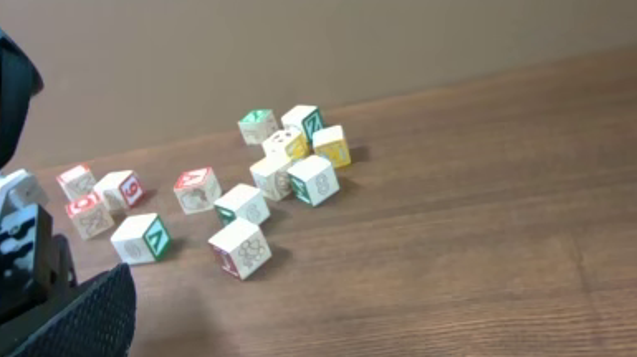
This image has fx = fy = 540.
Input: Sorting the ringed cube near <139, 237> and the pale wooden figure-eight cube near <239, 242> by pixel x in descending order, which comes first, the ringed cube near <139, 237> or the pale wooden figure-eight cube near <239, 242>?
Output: The pale wooden figure-eight cube.
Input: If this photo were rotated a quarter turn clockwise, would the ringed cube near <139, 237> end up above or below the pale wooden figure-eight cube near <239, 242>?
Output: Above.
